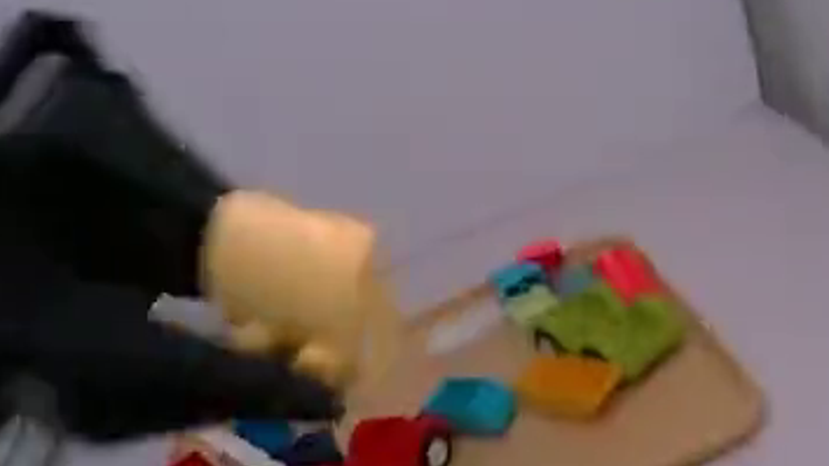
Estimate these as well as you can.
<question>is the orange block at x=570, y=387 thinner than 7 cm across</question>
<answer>yes</answer>
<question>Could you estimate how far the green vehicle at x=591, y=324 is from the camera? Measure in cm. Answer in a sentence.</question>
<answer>It's roughly 58.9 cm from the lens.</answer>
